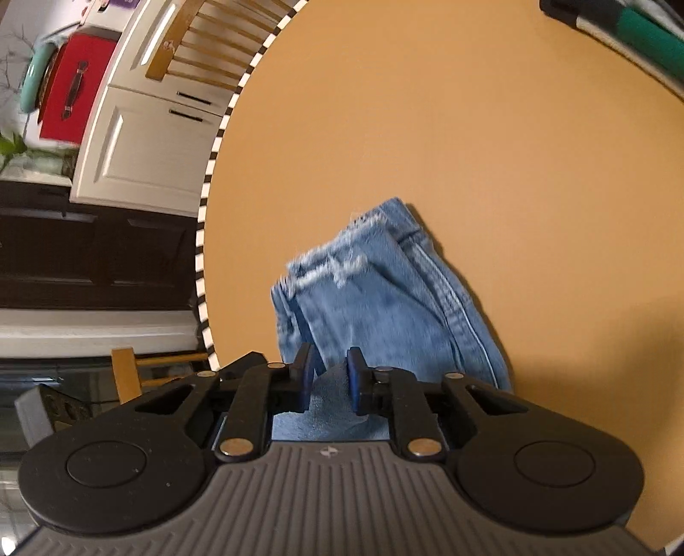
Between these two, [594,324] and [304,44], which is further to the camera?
[304,44]

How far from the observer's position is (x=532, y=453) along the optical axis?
0.158 ft

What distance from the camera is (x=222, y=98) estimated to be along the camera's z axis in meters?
0.982

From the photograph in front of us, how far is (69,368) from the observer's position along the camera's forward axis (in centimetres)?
144.9

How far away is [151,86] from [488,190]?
1.091m

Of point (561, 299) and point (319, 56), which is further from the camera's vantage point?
point (319, 56)

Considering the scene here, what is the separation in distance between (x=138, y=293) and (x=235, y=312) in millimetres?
1714

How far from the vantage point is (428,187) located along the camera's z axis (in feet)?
0.869

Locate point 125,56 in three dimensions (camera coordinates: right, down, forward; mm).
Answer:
(-656, -723, 661)

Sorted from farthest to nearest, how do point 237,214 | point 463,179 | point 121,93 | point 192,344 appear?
point 192,344, point 121,93, point 237,214, point 463,179

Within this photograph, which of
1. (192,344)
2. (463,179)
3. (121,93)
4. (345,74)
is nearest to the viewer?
(463,179)

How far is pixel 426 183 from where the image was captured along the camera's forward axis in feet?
0.875

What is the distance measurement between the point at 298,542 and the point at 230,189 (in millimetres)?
517

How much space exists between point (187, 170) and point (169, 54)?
0.478 meters

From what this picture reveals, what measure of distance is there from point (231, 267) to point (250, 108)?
0.905 ft

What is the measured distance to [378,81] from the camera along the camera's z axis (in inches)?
11.98

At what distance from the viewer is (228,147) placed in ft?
1.671

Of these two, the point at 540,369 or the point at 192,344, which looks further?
the point at 192,344

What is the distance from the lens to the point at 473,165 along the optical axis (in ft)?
0.774

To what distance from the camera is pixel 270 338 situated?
1.313 ft

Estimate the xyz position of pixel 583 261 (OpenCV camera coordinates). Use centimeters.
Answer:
(18.4, -1.4, 17.4)

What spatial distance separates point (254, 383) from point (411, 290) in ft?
0.548

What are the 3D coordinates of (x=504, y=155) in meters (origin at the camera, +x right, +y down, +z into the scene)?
(0.144, -0.104, 0.217)
